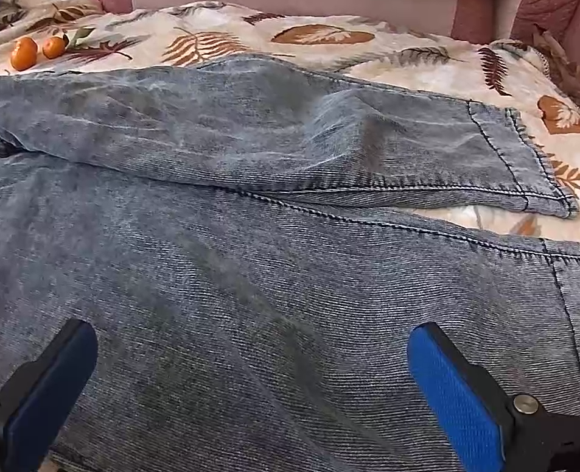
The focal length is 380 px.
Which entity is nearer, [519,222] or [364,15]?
[519,222]

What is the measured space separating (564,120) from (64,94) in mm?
562

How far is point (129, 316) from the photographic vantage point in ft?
0.54

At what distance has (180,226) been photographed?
20.8 centimetres

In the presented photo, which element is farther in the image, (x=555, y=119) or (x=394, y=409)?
(x=555, y=119)

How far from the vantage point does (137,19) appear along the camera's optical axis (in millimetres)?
503

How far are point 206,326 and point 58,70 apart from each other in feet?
1.28

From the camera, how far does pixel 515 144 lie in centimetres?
30.7

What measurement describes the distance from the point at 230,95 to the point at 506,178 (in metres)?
0.24

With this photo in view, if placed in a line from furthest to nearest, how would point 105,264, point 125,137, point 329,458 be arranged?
point 125,137 → point 105,264 → point 329,458

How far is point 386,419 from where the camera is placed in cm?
14.4

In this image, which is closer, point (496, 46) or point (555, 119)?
point (555, 119)

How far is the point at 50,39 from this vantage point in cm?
37.9

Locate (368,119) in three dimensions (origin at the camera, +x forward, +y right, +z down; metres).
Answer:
(0.257, 0.058, -0.082)

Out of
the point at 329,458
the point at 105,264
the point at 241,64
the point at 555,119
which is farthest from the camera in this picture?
the point at 555,119

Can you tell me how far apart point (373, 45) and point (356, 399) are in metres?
0.46

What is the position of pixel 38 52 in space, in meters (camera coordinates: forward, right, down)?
(0.409, -0.365, -0.269)

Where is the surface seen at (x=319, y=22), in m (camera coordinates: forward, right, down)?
(0.535, 0.055, -0.341)

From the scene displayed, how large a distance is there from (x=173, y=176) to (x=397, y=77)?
0.961ft

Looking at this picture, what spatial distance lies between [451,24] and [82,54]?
628 mm

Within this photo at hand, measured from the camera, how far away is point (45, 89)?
22.4cm

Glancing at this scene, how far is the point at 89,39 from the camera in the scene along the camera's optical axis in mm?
438

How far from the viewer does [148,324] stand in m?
0.16
